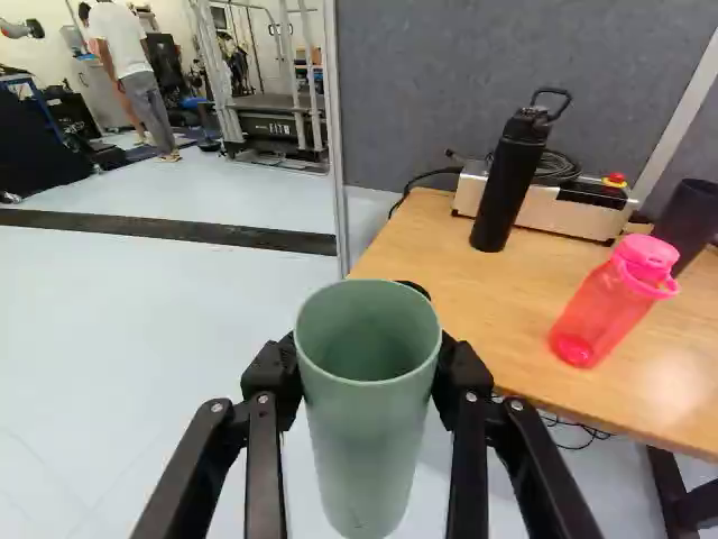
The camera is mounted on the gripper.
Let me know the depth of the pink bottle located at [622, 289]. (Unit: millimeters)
268 millimeters
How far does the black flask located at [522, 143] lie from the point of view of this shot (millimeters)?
427 millimeters
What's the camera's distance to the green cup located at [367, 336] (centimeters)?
18.4 centimeters
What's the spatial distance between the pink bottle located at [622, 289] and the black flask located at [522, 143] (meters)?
0.279 meters
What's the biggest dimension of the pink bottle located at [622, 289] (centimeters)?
17.2 centimeters
